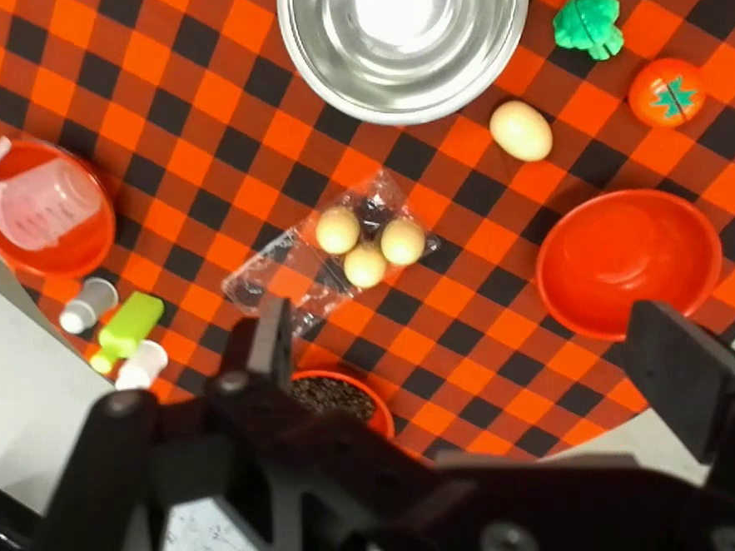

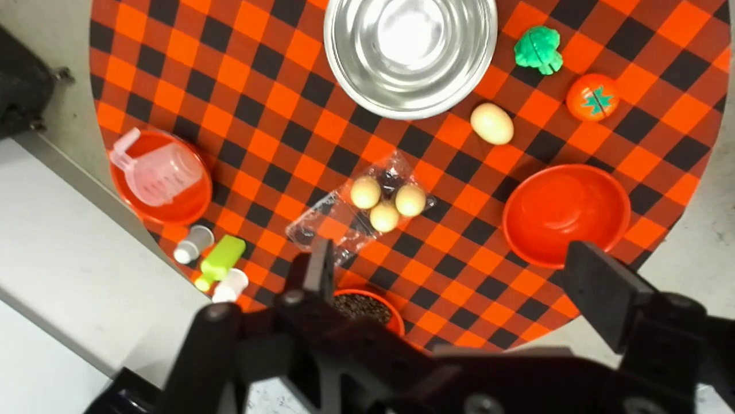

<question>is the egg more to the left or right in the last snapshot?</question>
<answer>right</answer>
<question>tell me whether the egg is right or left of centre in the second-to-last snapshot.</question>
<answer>right</answer>
